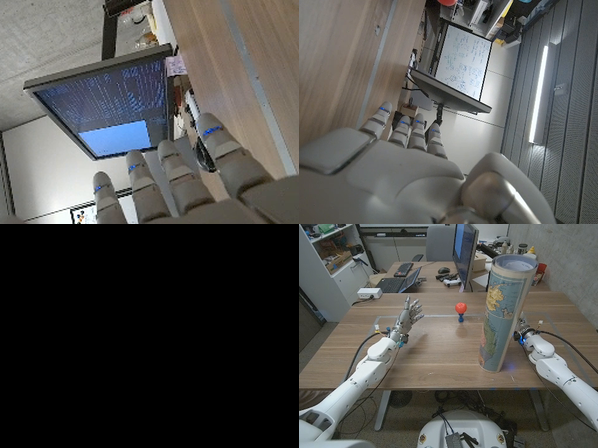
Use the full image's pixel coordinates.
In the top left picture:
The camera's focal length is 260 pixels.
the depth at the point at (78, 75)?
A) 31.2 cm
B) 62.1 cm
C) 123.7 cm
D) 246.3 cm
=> B)
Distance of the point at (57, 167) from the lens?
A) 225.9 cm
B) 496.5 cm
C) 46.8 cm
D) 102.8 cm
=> A)
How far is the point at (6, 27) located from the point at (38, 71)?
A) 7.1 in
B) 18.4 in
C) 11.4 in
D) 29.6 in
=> B)
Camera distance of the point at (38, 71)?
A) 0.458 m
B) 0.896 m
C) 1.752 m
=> C)
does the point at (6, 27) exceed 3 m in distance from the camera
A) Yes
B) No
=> B)
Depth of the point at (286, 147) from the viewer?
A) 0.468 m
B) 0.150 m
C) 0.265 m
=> C)
